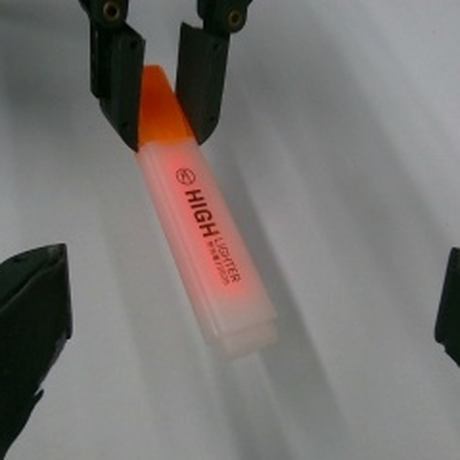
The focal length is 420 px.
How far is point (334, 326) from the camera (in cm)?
20.2
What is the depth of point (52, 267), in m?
0.078
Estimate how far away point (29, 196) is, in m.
0.236
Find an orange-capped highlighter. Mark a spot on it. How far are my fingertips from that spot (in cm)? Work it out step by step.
Where the fingertips would meet: pixel (243, 254), depth ≈ 11.2 cm
Orange-capped highlighter: pixel (234, 311), depth ≈ 13.3 cm
Forward = object depth − fingertip depth = 13.3 − 11.2 = 2.1 cm
Right of the fingertips ≈ -0.1 cm
Down from the fingertips ≈ 1.9 cm
Straight-line distance = √(forward² + right² + down²) = √(2.1² + (-0.1)² + 1.9²) = 2.8 cm
